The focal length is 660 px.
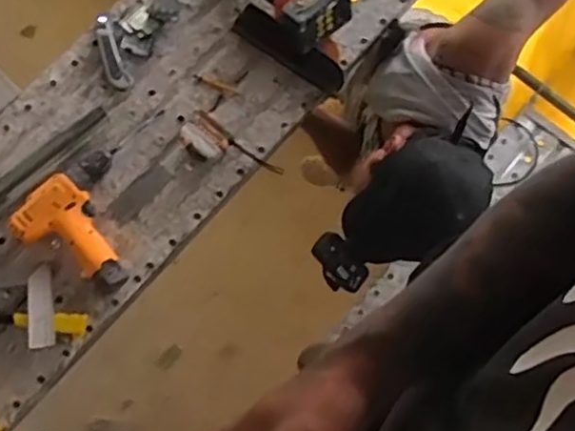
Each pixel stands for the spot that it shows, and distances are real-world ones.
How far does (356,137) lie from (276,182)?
125.8cm

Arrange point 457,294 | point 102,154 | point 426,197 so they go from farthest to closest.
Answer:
point 102,154, point 426,197, point 457,294

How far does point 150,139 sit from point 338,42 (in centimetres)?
35.8

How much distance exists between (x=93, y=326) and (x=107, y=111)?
1.170ft

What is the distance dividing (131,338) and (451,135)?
6.496 feet

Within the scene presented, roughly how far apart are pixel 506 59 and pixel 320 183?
1614 mm

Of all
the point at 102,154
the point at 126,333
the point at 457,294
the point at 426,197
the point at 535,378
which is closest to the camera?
the point at 535,378

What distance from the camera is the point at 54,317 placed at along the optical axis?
990 mm

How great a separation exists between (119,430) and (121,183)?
185.7 cm

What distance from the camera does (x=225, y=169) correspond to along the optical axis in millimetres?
1073

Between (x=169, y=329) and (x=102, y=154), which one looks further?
(x=169, y=329)

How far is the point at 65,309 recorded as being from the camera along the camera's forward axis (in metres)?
1.014

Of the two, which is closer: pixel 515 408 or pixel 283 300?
pixel 515 408

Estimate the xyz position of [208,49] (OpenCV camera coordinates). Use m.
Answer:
(-0.140, -0.290, 1.143)

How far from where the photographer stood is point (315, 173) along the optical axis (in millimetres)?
2634

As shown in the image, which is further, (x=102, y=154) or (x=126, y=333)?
(x=126, y=333)

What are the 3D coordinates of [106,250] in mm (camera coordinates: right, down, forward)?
(-280, 53, 1001)

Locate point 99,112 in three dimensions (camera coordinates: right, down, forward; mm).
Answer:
(-314, -171, 1080)

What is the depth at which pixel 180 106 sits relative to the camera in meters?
1.111

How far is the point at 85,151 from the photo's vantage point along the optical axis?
1.068m

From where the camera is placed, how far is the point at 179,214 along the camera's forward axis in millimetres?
1065

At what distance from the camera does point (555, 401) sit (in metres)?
0.307

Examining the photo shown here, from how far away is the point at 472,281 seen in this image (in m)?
0.423
